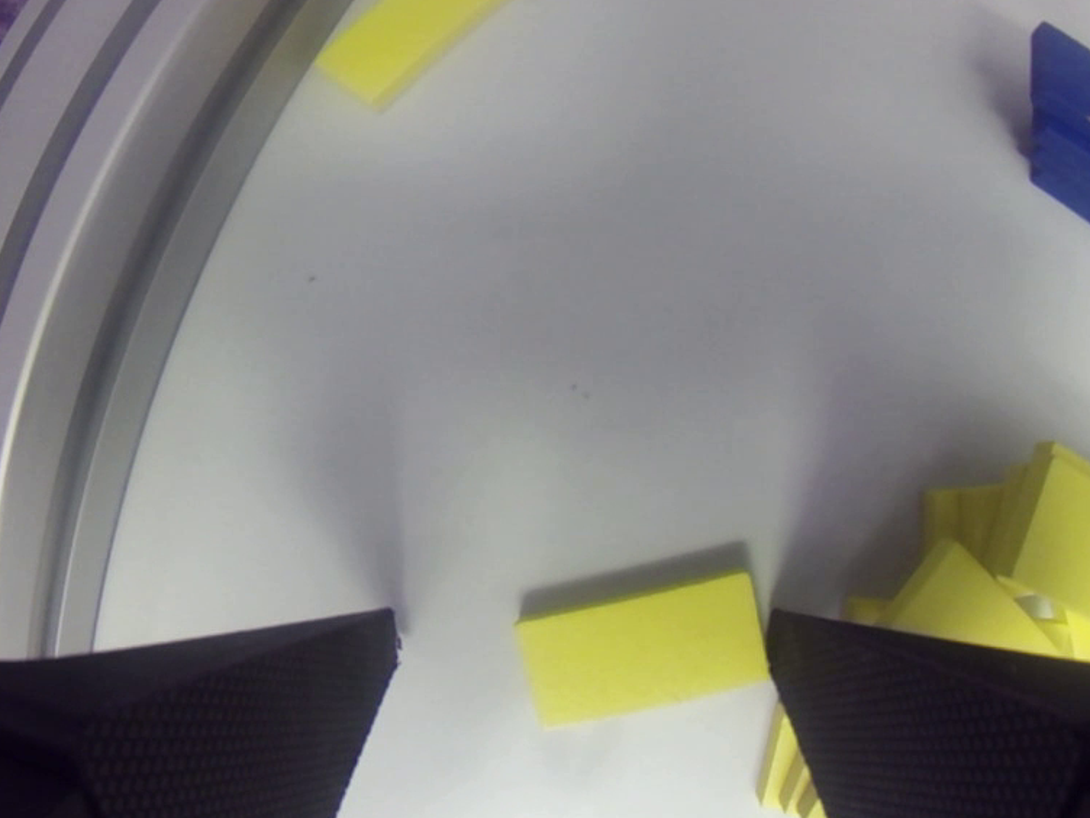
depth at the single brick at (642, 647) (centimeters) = 11.2
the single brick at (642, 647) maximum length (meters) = 0.042
